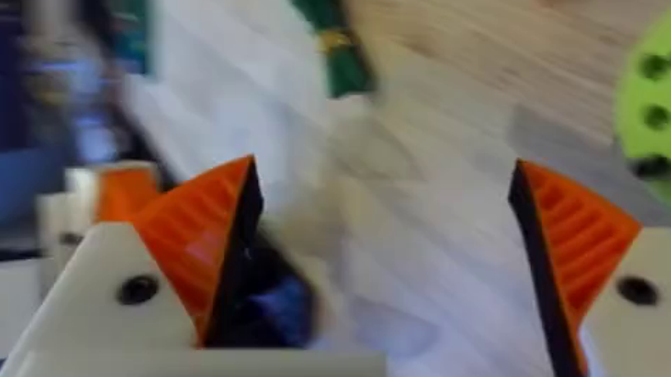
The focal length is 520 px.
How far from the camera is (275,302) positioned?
0.504 metres

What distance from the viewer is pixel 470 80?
279 millimetres

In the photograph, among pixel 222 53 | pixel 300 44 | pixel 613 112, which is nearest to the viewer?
pixel 613 112

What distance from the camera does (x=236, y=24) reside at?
534 millimetres

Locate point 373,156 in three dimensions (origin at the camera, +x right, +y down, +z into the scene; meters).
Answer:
(0.028, -0.023, 0.369)

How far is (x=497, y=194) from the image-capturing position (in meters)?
0.279

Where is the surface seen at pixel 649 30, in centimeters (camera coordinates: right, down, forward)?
(12.5, -6.3, 19.4)

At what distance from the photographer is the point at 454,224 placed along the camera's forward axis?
1.026ft

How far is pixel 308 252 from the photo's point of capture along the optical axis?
48.1 centimetres

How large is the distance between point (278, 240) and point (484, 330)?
26.7 cm

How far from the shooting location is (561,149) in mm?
240

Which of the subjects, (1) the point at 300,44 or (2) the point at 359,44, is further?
(1) the point at 300,44

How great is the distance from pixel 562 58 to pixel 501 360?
17.6 cm

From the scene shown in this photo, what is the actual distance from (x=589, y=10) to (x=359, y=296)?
279 mm

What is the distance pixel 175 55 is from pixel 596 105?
620mm

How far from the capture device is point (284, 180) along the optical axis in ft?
1.626

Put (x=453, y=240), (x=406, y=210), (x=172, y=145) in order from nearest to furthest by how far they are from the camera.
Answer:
(x=453, y=240) → (x=406, y=210) → (x=172, y=145)

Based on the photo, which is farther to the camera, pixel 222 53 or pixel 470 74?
pixel 222 53

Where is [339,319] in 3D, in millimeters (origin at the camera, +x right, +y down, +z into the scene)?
(4, 112, 454)

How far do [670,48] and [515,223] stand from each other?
12.4 cm

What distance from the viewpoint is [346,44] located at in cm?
35.0

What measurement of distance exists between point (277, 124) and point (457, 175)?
0.763 ft

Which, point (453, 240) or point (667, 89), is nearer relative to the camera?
point (667, 89)
